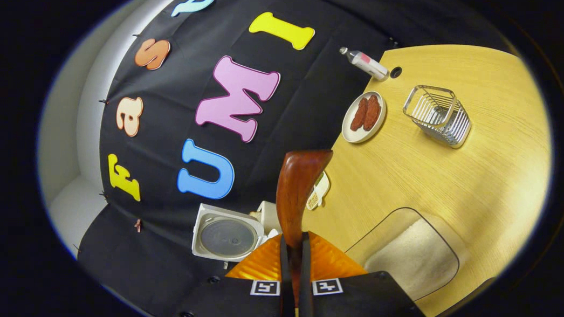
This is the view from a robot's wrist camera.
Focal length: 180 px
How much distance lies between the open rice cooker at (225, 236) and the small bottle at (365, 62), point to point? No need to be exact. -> The 3D distance between the open rice cooker at (225, 236) and the small bottle at (365, 62) comes to 769 mm.
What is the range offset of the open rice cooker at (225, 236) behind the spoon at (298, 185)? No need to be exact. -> How much farther the open rice cooker at (225, 236) is than the spoon at (298, 185) from the camera: 384 mm.
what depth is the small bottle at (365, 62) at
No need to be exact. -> The small bottle at (365, 62) is at a depth of 413 mm.
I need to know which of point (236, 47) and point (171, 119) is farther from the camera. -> Depth comparison of point (236, 47) and point (171, 119): the farther is point (171, 119).
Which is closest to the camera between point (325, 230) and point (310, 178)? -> Of point (325, 230) and point (310, 178), the shallower in depth is point (310, 178).
